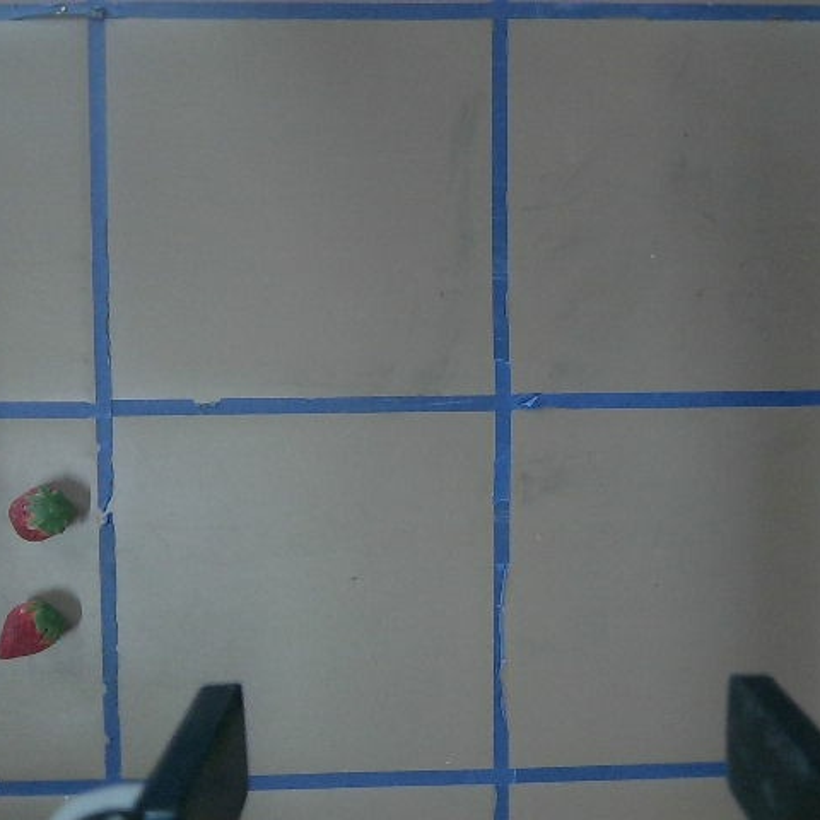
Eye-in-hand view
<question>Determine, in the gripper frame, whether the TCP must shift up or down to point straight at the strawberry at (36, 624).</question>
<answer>You'd move down.</answer>
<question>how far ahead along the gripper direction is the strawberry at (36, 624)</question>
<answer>299 millimetres from the fingertips.</answer>
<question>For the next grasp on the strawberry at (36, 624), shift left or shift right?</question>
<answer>Left!</answer>
